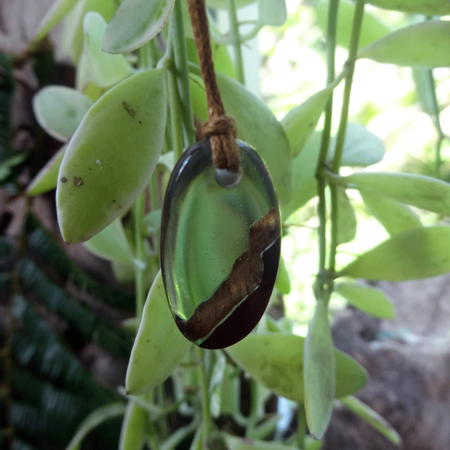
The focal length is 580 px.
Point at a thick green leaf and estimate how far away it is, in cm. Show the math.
Pixel: (112, 156)
Opposite edges: (67, 241), (157, 69)
Apparent size = sqrt((157 - 67)^2 + (241 - 69)^2) = 194 px
True size: about 3.6 cm
Distance = focal length * true size / apparent size = 580 * 3.6 / 194 = 10.8 cm
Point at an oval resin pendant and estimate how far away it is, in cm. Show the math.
Pixel: (219, 246)
Opposite edges: (209, 141), (216, 348)
Apparent size = sqrt((216 - 209)^2 + (348 - 141)^2) = 207 px
True size: about 3.8 cm
Distance = focal length * true size / apparent size = 580 * 3.8 / 207 = 10.6 cm
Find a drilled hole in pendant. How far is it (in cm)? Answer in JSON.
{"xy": [227, 178], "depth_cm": 10.8}
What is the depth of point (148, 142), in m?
0.112
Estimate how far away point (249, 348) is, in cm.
15.3
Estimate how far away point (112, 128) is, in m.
0.109
